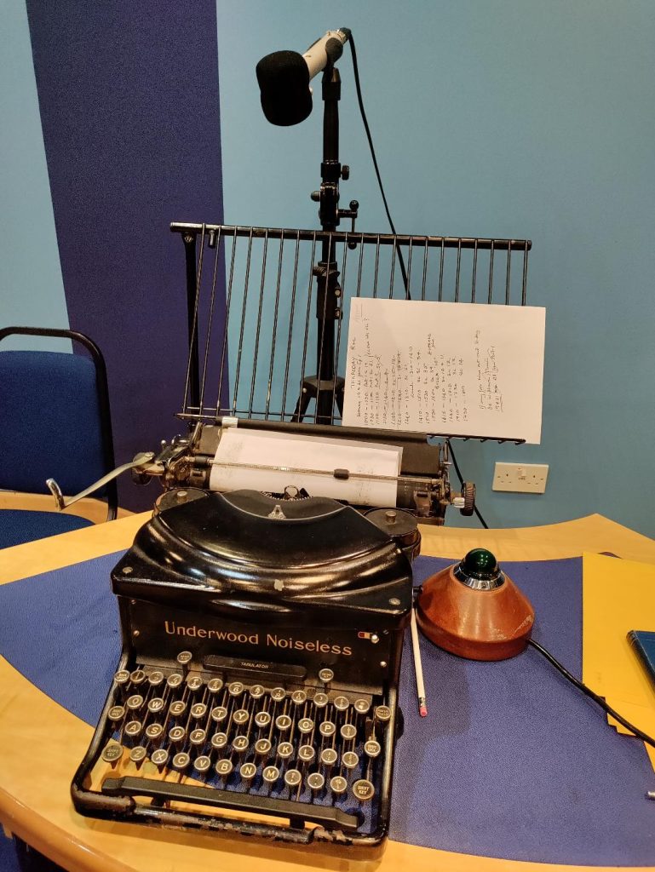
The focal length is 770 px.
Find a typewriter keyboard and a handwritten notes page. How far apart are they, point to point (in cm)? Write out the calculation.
Typewriter keyboard: pixel (247, 746), depth ~ 79.0 cm
Handwritten notes page: pixel (445, 368), depth ~ 112.0 cm
Offset across the image ~ 48.9 cm
Depth offset = 112.0 - 79.0 = 33.0 cm
Straight-line distance = sqrt(offset across the image**2 + depth offset**2) = sqrt(48.9**2 + 33.0**2) = 59.0 cm
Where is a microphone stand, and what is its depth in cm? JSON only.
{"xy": [328, 264], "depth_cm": 118.0}
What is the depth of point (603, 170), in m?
1.536
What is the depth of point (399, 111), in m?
1.543
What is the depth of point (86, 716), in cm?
86.4
